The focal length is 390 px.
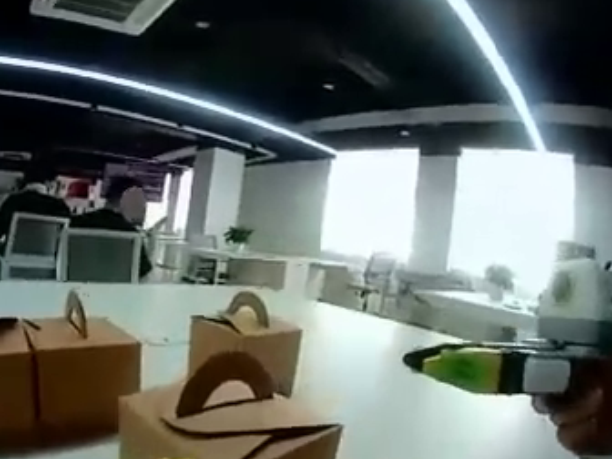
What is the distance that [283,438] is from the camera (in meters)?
0.179

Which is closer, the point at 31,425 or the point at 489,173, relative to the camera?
the point at 31,425

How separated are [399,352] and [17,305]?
800 millimetres

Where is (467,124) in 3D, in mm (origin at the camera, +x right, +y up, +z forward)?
(1942, 1308, 4247)

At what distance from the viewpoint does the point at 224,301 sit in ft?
3.385

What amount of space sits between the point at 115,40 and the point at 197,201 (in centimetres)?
325.7

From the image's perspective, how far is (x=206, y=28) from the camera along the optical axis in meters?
2.852

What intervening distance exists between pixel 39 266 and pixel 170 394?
106.46 inches

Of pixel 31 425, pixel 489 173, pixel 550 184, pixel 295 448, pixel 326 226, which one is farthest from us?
pixel 326 226

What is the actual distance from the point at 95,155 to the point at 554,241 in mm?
6518

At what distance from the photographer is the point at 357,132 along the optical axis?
16.801 feet

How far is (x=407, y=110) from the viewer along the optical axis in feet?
13.882

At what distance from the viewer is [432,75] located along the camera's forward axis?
3.337 meters

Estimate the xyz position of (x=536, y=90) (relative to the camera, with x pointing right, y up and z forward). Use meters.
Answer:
(2.174, 1.389, 2.995)

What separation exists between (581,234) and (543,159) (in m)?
0.960

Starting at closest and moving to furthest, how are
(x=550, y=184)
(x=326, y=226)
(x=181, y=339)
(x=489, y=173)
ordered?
1. (x=181, y=339)
2. (x=550, y=184)
3. (x=489, y=173)
4. (x=326, y=226)

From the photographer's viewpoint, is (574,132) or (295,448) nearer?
(295,448)

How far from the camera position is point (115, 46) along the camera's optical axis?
2.998 meters

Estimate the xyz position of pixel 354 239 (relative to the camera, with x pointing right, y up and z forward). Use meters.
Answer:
(0.662, -0.130, 5.255)

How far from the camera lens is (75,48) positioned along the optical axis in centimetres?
289.9

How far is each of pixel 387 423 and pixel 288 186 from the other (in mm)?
5635

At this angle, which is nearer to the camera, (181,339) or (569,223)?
(181,339)

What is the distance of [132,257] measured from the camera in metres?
1.928
